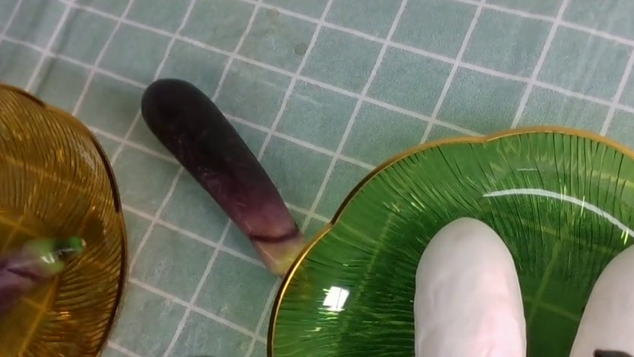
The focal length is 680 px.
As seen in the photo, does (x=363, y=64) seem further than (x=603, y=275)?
Yes

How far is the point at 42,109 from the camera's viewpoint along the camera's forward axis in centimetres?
45.5

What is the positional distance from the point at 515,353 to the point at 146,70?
31.5cm

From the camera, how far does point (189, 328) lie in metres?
0.415

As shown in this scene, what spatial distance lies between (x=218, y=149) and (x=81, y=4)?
0.198 meters

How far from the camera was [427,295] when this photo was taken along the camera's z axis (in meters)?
0.329

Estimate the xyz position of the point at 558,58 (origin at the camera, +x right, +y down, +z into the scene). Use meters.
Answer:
(0.142, -0.070, 0.395)

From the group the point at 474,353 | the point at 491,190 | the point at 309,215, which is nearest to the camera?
the point at 474,353

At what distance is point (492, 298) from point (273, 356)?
0.388ft

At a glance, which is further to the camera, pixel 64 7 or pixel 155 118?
pixel 64 7

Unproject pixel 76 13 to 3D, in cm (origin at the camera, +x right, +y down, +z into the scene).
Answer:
(-17.2, -11.8, 52.1)

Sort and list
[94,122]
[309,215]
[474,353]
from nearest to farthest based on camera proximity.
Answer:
[474,353]
[309,215]
[94,122]

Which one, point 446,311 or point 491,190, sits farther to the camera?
point 491,190

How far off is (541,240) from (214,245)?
0.197 m

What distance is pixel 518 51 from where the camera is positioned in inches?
15.90

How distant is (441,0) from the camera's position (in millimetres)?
432

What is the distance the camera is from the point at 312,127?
17.02 inches

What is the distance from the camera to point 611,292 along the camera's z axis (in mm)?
307

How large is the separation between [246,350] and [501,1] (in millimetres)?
261

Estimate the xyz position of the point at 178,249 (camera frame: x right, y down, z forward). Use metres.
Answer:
(-0.086, 0.045, 0.434)

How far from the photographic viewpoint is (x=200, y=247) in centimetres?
43.0

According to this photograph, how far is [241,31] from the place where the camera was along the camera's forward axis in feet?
1.547

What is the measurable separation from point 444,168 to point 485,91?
6.8cm
